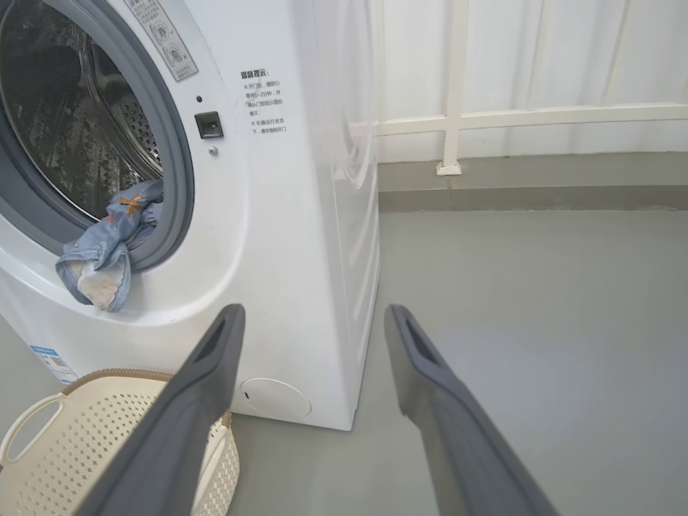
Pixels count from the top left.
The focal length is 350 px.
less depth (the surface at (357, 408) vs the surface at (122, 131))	the surface at (357, 408)
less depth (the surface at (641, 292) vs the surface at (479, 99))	the surface at (641, 292)
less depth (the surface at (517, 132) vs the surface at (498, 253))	the surface at (498, 253)
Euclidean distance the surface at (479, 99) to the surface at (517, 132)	17.9 cm
